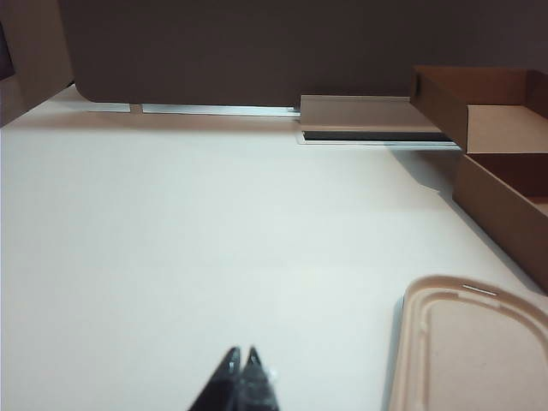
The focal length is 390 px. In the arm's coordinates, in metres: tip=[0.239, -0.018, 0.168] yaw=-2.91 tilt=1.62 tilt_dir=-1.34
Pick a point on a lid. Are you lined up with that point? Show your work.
Lid: pixel (473, 353)
Spot straight below the gripper: below the picture
Error right in the picture ~ 0.150 m
Error up in the picture ~ 0.142 m
Picture right, in the arm's axes = (cos(yaw), sin(yaw)) = (cos(-2.91), sin(-2.91)) = (-0.973, -0.230)
Picture up, in the arm's axes = (-sin(yaw), cos(yaw)) = (0.230, -0.973)
Move = error right * picture right + error up * picture up = 0.150 * (-0.973, -0.230) + 0.142 * (0.230, -0.973) = (-0.113, -0.173) m
New position = tip + move = (0.239, -0.018) + (-0.113, -0.173) = (0.126, -0.191) m
Length of the move = sqrt((-0.113)**2 + (-0.173)**2) = 0.207 m
Lined up (within 0.02 m)? 0.207 >= 0.02, so no
